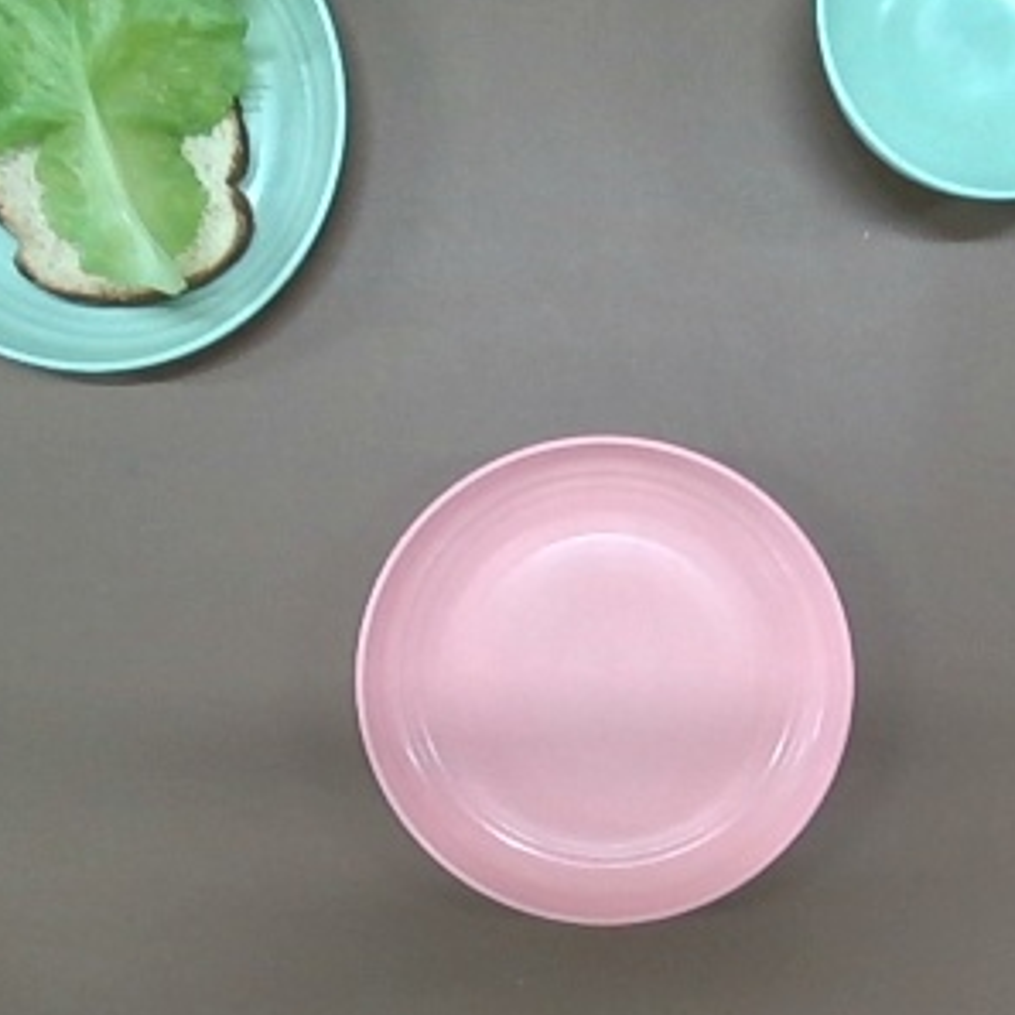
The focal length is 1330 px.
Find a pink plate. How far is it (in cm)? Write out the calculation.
Pixel: (606, 647)
Endpoints: (432, 507), (777, 853)
Size in pixels = sqrt((777 - 432)^2 + (853 - 507)^2) = 489 px
Physical size: about 19.7 cm
Depth = focal length * physical size / size in pixels = 1330 * 19.7 / 489 = 53.6 cm
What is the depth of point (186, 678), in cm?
55.4
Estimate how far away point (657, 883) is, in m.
0.549
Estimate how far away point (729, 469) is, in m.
0.523
